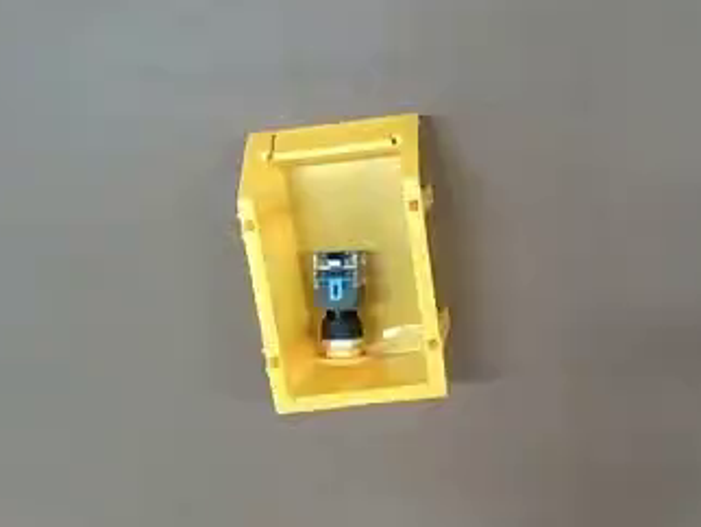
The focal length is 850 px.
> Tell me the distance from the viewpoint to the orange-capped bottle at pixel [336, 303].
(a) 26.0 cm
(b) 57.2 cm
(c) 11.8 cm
b
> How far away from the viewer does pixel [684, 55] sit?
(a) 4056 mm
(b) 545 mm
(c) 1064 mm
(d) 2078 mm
b
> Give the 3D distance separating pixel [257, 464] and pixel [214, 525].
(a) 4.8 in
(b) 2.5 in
b
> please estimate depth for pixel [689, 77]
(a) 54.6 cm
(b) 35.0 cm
a
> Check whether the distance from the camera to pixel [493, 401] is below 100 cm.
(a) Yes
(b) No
a
